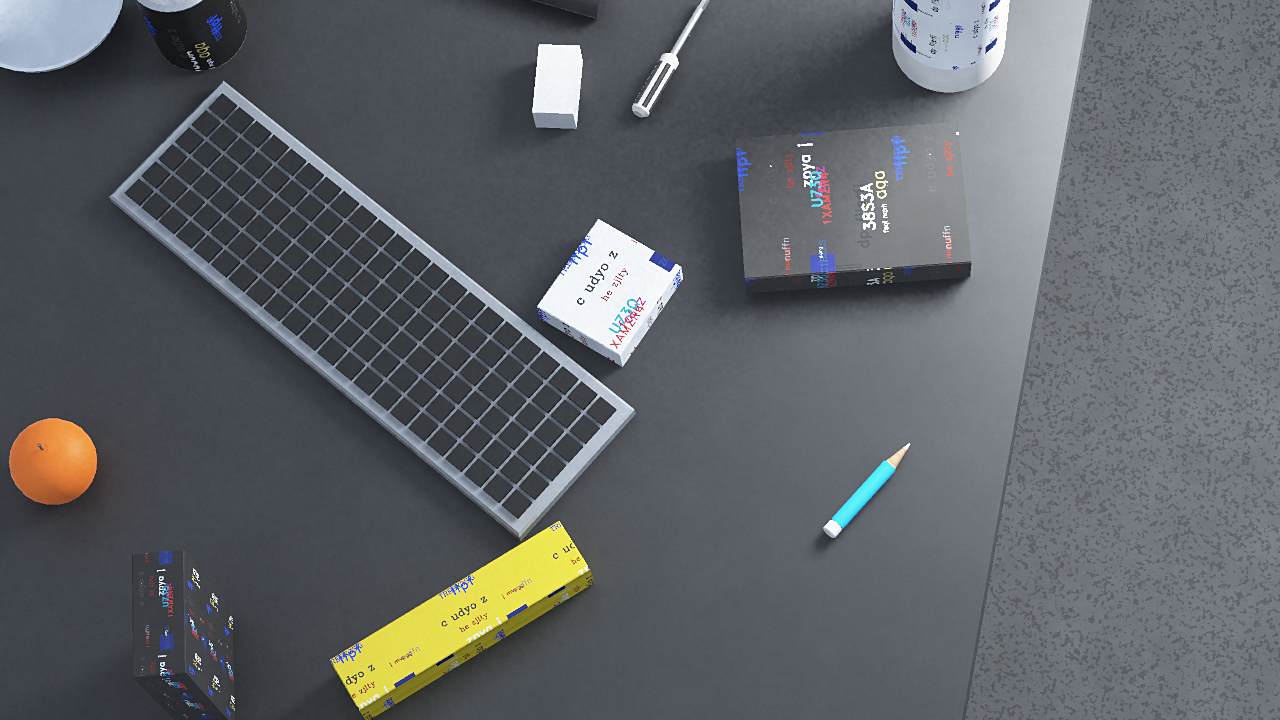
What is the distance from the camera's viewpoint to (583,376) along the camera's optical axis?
7.010ft

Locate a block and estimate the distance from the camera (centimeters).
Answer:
(557, 86), 220.9 centimeters

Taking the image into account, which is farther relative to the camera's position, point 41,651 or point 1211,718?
point 1211,718

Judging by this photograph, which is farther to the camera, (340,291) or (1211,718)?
(1211,718)

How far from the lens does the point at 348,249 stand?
7.177 ft

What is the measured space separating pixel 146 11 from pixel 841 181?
1.801 feet

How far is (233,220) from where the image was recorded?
2.202 m

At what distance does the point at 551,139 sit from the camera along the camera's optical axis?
222.3 centimetres

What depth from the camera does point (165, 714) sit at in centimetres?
208.3

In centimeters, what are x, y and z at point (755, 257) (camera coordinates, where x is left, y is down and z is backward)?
(-8.7, -7.7, -214.4)

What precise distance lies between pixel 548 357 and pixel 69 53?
476 mm

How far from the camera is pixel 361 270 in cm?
218.1

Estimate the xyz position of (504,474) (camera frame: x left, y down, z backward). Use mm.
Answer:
(101, 85, -2111)

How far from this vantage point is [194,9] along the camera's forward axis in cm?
217.3

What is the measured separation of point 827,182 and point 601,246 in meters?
0.179

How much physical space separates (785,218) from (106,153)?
0.544 m

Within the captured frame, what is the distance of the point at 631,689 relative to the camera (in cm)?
206.4

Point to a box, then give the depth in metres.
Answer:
[462, 621], 2.053 metres

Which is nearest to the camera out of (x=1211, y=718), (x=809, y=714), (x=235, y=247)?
(x=809, y=714)
